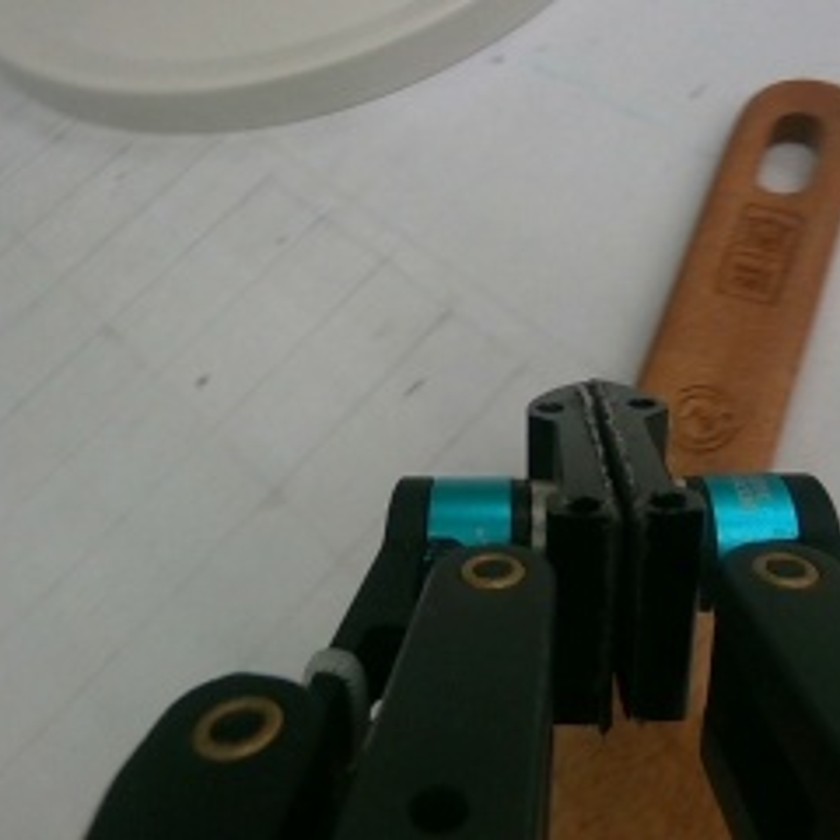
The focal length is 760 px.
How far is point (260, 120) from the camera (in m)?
0.17
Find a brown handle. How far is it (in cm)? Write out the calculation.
Position in the image: (726, 358)
Opposite edges: (687, 259), (817, 298)
Span in pixels = √((817 - 687)² + (298 - 259)²) = 136 px
Real span ≈ 2.3 cm
Distance = focal length · real span / span in pixels = 760 · 2.3 / 136 = 12.9 cm
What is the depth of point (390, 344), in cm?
14.8
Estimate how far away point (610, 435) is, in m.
0.09
